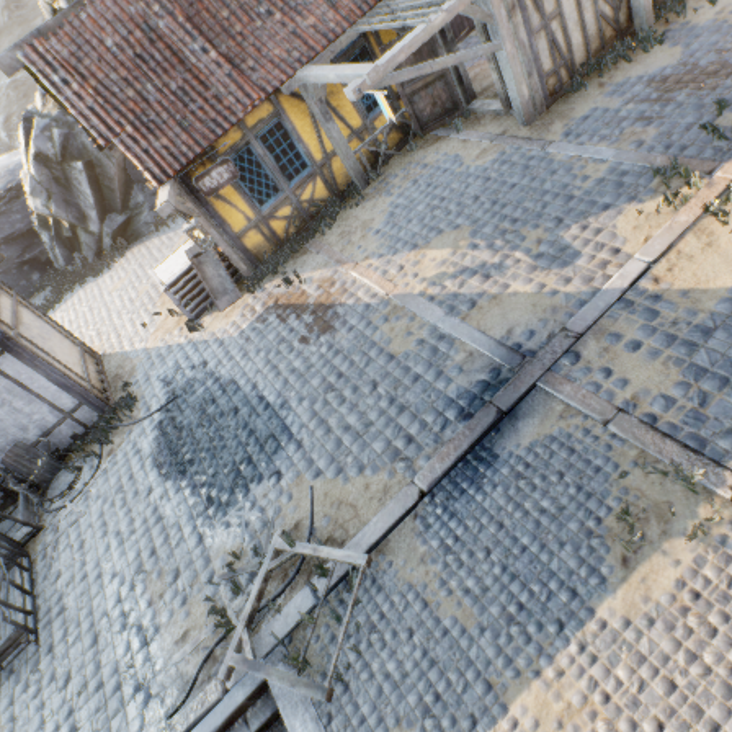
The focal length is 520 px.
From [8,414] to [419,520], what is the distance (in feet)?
28.8

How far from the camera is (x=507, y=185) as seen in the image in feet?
31.6

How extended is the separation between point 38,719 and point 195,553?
2.91 metres

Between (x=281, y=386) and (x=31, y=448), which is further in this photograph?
(x=31, y=448)

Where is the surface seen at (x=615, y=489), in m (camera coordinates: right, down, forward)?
(2.61, 1.29, 5.49)

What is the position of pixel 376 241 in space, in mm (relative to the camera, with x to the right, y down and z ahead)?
(224, -2565, 10639)

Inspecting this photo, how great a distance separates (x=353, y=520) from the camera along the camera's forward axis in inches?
268

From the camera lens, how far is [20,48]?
389 inches

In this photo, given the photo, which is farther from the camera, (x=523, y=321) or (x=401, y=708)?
(x=523, y=321)

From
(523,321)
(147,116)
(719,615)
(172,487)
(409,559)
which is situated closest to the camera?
(719,615)

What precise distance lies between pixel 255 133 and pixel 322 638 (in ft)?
30.9

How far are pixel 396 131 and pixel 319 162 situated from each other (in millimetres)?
2150

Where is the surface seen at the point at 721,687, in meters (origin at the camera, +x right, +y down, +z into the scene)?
(2.83, 2.55, 4.20)

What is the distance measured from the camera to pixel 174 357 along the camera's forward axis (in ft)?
38.6

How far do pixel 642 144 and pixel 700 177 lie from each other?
1403mm

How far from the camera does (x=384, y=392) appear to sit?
791cm

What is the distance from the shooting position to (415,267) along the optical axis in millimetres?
9459

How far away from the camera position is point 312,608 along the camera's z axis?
6307mm

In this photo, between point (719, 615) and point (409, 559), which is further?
point (409, 559)

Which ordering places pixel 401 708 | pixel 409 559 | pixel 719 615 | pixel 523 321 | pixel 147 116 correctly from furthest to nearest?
pixel 147 116
pixel 523 321
pixel 409 559
pixel 401 708
pixel 719 615

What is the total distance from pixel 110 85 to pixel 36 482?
8006mm

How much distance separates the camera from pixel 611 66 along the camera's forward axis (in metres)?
10.4

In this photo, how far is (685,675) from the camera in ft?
14.3
